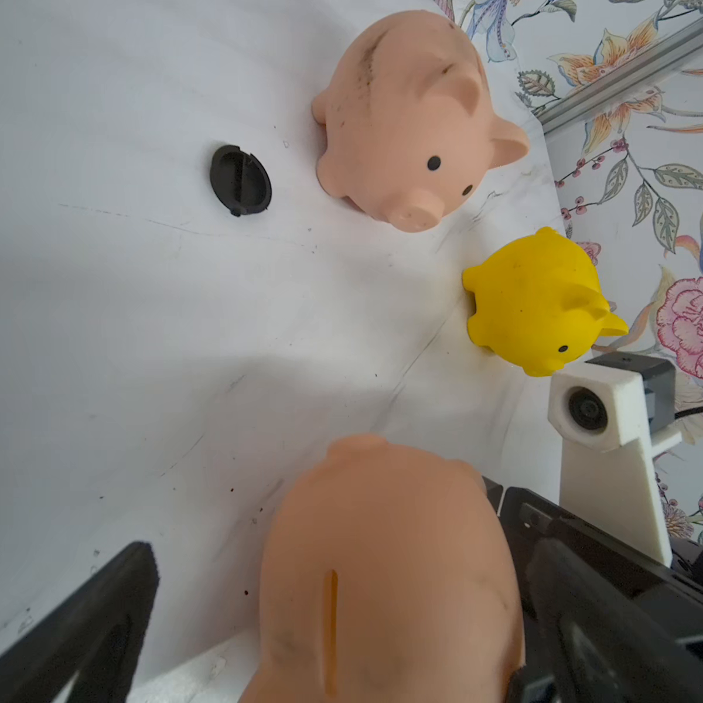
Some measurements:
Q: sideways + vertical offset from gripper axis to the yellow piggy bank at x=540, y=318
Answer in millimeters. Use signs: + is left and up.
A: (-155, -37)
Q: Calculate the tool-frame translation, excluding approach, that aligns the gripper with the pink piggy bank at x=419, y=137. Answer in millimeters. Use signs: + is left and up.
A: (-38, 85)
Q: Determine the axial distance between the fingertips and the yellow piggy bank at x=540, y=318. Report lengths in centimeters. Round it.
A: 23
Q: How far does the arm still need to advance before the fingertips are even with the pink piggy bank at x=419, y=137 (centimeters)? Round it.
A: 17
